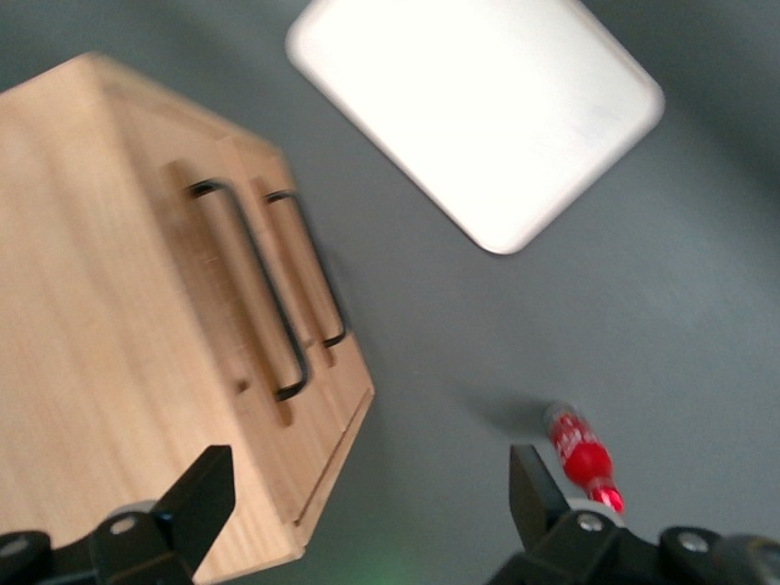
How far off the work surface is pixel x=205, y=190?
263 millimetres
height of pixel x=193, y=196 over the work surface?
272 millimetres
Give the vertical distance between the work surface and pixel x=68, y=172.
332 millimetres
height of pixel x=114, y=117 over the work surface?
326 millimetres
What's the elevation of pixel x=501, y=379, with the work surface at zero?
0 millimetres
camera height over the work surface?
603 millimetres
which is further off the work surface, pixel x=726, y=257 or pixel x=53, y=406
pixel x=53, y=406
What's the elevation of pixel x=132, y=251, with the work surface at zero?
333 millimetres
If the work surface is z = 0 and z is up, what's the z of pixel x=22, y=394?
332 millimetres
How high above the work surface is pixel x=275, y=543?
338 millimetres
